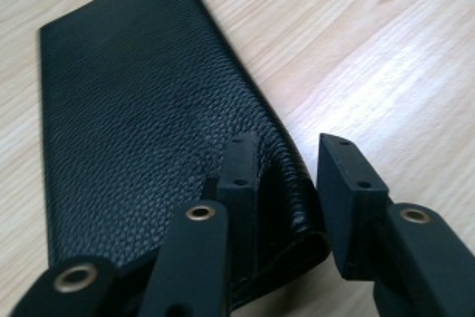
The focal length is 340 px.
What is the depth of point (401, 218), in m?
0.068
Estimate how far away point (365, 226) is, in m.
0.074
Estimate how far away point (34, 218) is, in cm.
15.0
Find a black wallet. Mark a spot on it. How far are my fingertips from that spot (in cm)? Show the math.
Where the fingertips would meet: at (284, 164), depth ≈ 11.4 cm
Black wallet: at (152, 93), depth ≈ 15.3 cm
Ahead = object depth - fingertip depth = 15.3 - 11.4 = 3.9 cm
Right of the fingertips ≈ -5.7 cm
Down from the fingertips ≈ -3.0 cm
Straight-line distance = √(ahead² + right² + down²) = √(3.9² + (-5.7)² + (-3.0)²) = 7.5 cm
